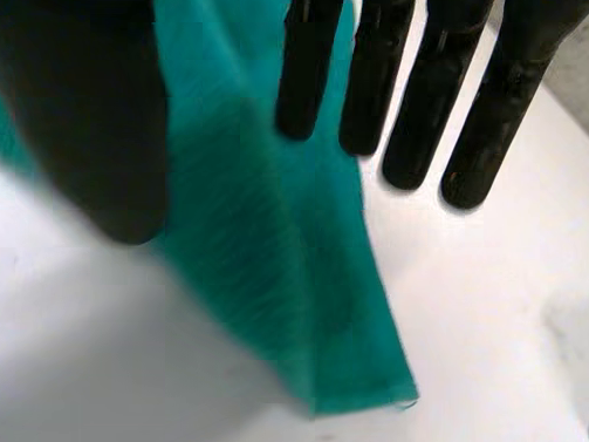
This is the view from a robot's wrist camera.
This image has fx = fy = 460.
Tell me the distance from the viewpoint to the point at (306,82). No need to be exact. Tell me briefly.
Depth: 153 millimetres.

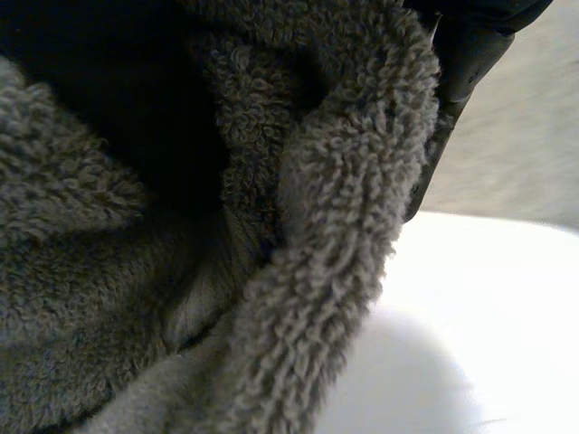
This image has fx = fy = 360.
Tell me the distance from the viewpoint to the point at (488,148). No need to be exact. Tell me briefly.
Depth: 477 millimetres.

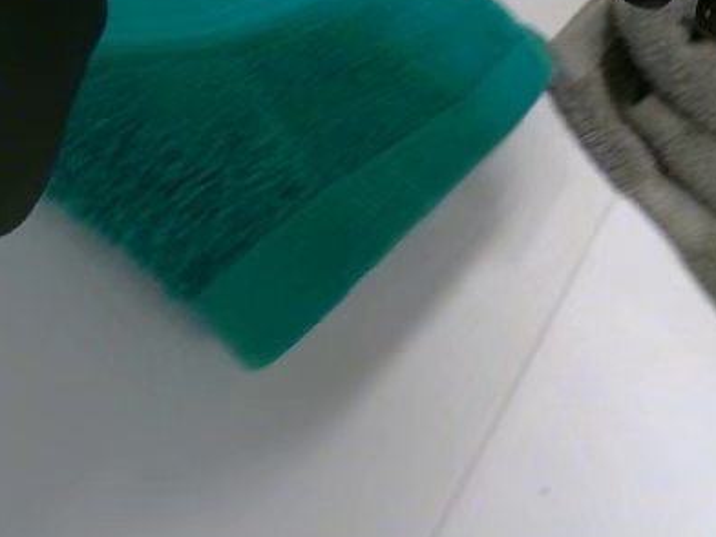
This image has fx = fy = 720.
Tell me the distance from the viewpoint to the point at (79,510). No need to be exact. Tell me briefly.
Depth: 146 millimetres.

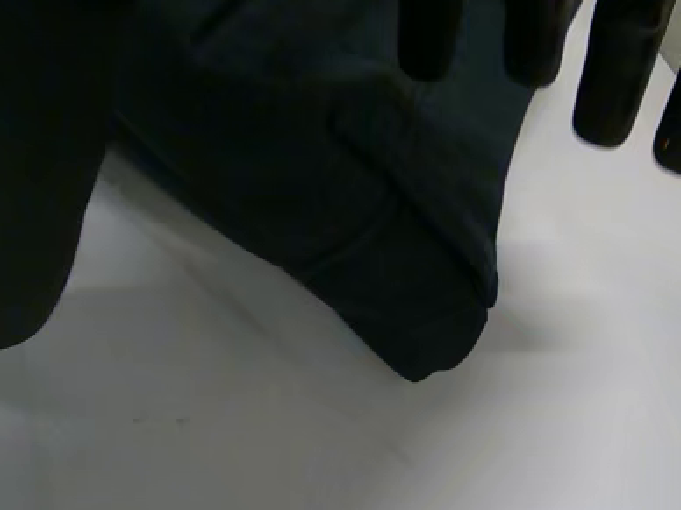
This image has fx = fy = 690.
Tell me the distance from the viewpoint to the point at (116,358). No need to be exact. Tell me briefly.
Depth: 125 millimetres.

